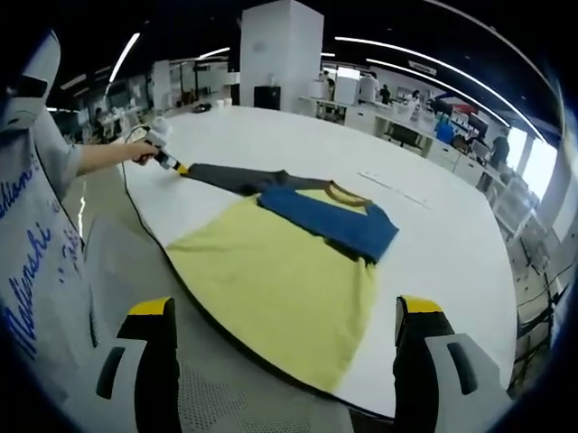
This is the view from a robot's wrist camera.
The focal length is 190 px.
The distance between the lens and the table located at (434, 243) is 376 mm.
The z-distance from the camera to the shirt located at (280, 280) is 299 mm.
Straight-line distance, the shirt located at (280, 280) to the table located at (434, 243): 398 mm.
